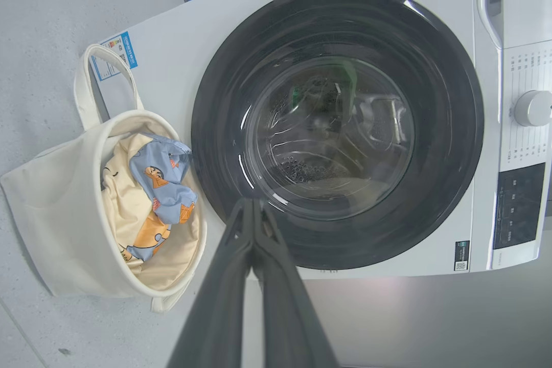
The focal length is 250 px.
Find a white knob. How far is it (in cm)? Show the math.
Pixel: (536, 106)
Opposite edges: (536, 90), (536, 126)
Size in pixels = 126 - 90 = 36 px
Physical size ≈ 5.5 cm
Depth = focal length * physical size / size in pixels = 250 * 5.5 / 36 = 38.2 cm
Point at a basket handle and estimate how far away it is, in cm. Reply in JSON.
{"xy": [84, 96], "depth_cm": 34.8}
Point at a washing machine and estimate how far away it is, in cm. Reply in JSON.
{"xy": [359, 110], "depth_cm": 45.7}
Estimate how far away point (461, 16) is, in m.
0.354
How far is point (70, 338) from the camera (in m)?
0.452
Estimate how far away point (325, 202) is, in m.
0.514
